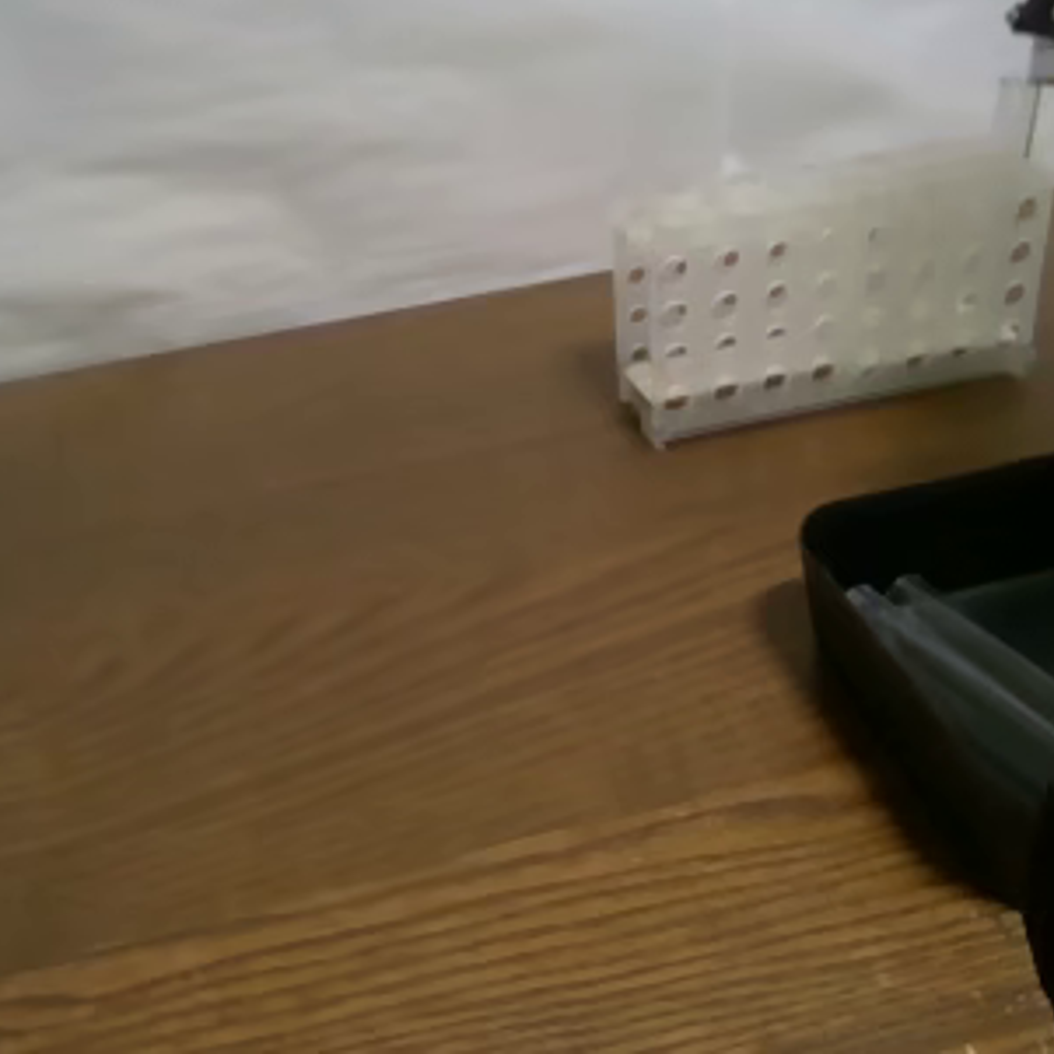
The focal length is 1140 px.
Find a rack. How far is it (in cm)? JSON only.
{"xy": [835, 292], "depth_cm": 47.7}
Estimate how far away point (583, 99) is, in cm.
61.3
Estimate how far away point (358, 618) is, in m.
0.408
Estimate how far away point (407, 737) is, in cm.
35.3
